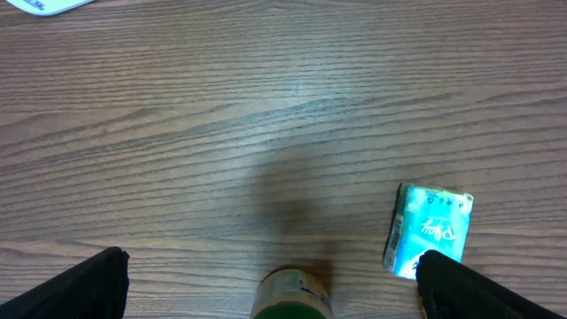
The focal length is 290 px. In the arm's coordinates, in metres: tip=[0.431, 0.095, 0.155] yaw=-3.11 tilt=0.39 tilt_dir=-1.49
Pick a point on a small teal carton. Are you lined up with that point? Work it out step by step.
Small teal carton: at (430, 229)
Where the gripper would land: (286, 190)
Error right in the picture ≈ 0.112 m
Error up in the picture ≈ -0.026 m
Picture right, in the arm's axes = (cos(yaw), sin(yaw)) = (cos(-3.11), sin(-3.11)) = (-1.000, -0.032)
Picture up, in the arm's axes = (-sin(yaw), cos(yaw)) = (0.032, -1.000)
Move = error right × picture right + error up × picture up = 0.112 × (-1.000, -0.032) + (-0.026) × (0.032, -1.000) = (-0.113, 0.022) m
New position = tip + move = (0.431, 0.095) + (-0.113, 0.022) = (0.318, 0.117) m
Distance to move = √((-0.113)² + 0.022²) = 0.115 m
Lined up (within 0.02 m)? 0.115 ≥ 0.02, so no
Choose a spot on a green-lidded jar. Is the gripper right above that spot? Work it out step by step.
Green-lidded jar: at (294, 297)
Where the gripper would land: (286, 190)
Error right in the picture ≈ 0.007 m
Error up in the picture ≈ -0.065 m
Picture right, in the arm's axes = (cos(yaw), sin(yaw)) = (cos(-3.11), sin(-3.11)) = (-1.000, -0.032)
Picture up, in the arm's axes = (-sin(yaw), cos(yaw)) = (0.032, -1.000)
Move = error right × picture right + error up × picture up = 0.007 × (-1.000, -0.032) + (-0.065) × (0.032, -1.000) = (-0.009, 0.065) m
New position = tip + move = (0.431, 0.095) + (-0.009, 0.065) = (0.422, 0.160) m
Distance to move = √((-0.009)² + 0.065²) = 0.066 m
Lined up (within 0.02 m)? 0.066 ≥ 0.02, so no
